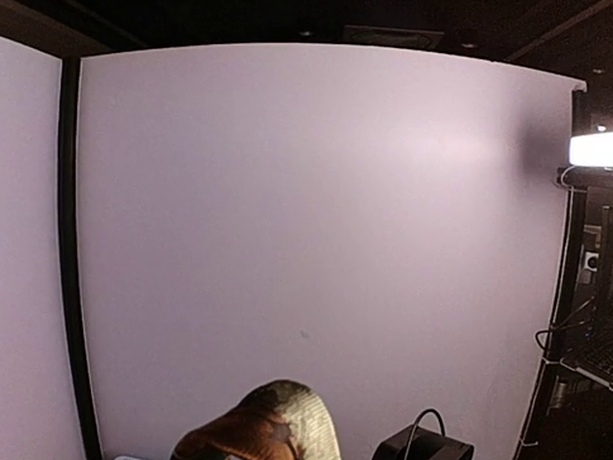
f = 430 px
Operator: Need depth of the spot at (441, 125) from the camera. Use centimeters. A rough figure will do. Tell me briefly.
Robot: The spot at (441, 125) is at a depth of 75 cm.
Operator: The spot at (532, 293): more than 200 cm from the lens or not? True or false?
Robot: False.
Operator: Assess if the spot at (461, 250) is at a larger distance from the camera than the spot at (12, 27). True or false?
Robot: False.
Operator: How much distance lies between the spot at (532, 293) and the spot at (426, 434), point to point? Use centimeters. A rough figure will do. Answer in a sentence.
Robot: distance from the spot at (532, 293) to the spot at (426, 434) is roughly 43 cm
Operator: Of the spot at (522, 157) and the spot at (426, 434), which is a longer way from the camera? Answer in a sentence.
Robot: Ranking the spot at (522, 157) and the spot at (426, 434) by depth, the farther comes out as the spot at (522, 157).
Operator: How far away does the spot at (310, 133) sit from the point where this was shot? Use centimeters. A rough figure will do. Answer in a sentence.
Robot: The photo places the spot at (310, 133) at a depth of 77 cm.
